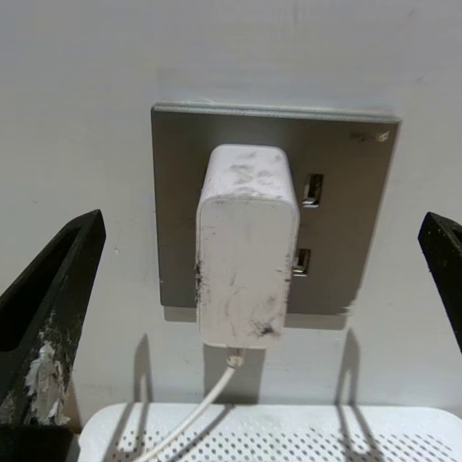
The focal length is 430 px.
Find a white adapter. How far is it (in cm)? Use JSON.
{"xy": [248, 213], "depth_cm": 12.7}
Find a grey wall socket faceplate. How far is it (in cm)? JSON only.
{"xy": [336, 144], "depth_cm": 16.1}
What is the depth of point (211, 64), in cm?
15.6
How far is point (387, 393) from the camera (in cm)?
23.9
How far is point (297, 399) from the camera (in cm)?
24.0
